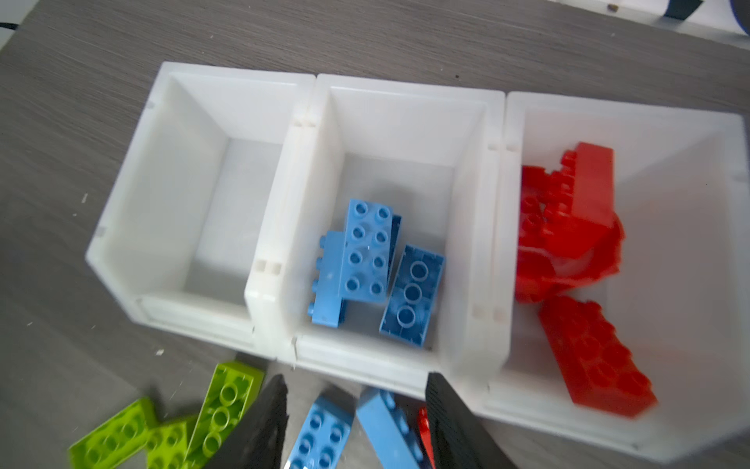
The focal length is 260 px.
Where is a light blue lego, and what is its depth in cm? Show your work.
Location: (381, 417)
Edge pixels: (370, 443), (407, 424)
Size in the image = √((407 - 370)² + (443 - 424)²) = 42 px
Actual size ≈ 2.6 cm
Depth = focal length · actual size / size in the image = 260 · 2.6 / 42 = 16.1 cm
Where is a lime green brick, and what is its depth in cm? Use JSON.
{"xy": [118, 438], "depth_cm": 20.6}
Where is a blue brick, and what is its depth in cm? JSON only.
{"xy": [404, 323], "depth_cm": 18.6}
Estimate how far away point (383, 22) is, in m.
0.282
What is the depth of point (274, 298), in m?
0.146
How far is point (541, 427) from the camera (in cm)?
15.8
